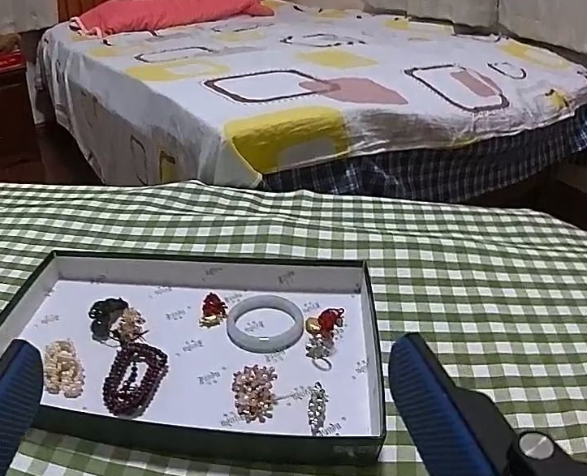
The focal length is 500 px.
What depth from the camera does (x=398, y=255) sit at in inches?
21.52

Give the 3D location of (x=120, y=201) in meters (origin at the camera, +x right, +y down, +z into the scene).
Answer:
(-0.239, -0.050, 0.661)

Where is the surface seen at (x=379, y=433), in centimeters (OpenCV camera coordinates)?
(6.1, 13.1, 31.5)

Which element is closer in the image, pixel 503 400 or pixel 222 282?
pixel 503 400

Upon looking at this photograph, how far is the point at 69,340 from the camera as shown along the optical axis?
41.7 cm

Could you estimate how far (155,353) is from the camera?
1.303ft

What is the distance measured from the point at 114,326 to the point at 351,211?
1.217 ft

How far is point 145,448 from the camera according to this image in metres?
0.322

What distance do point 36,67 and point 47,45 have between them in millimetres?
245

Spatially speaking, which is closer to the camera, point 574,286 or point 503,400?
point 503,400

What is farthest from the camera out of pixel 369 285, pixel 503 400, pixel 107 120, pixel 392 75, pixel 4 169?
pixel 4 169

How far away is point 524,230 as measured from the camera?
63.5 centimetres

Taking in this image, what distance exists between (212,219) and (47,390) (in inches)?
11.92

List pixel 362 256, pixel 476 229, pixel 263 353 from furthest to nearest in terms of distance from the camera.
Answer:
pixel 476 229, pixel 362 256, pixel 263 353

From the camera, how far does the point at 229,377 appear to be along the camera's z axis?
0.392 meters

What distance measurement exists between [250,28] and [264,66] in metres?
0.839

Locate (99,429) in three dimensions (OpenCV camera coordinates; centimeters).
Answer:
(-13.2, 13.8, 31.4)

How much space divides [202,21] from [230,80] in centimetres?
136.4

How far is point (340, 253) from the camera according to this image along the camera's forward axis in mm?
554

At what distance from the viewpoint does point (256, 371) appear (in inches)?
15.19

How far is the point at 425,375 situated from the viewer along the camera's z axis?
0.343 feet

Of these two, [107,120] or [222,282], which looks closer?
[222,282]

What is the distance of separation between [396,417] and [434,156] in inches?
27.99
